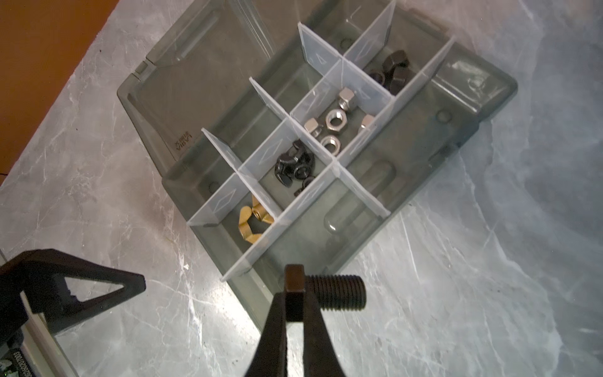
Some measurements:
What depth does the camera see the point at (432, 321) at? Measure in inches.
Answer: 7.9in, roughly.
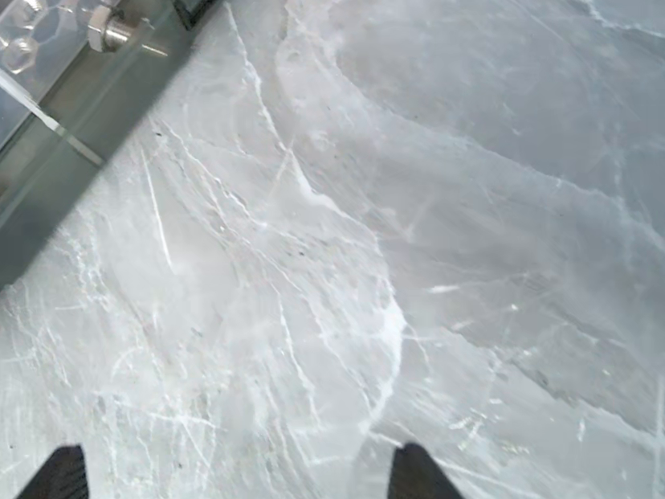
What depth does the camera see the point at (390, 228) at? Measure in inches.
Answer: 10.2in, roughly.
